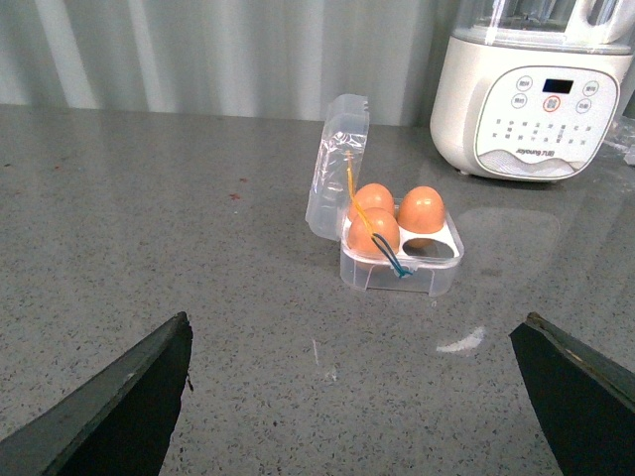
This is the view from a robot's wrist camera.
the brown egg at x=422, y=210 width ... 39 mm
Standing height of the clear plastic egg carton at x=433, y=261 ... 136 mm
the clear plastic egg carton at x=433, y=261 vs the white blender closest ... The clear plastic egg carton
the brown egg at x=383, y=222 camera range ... 311 mm
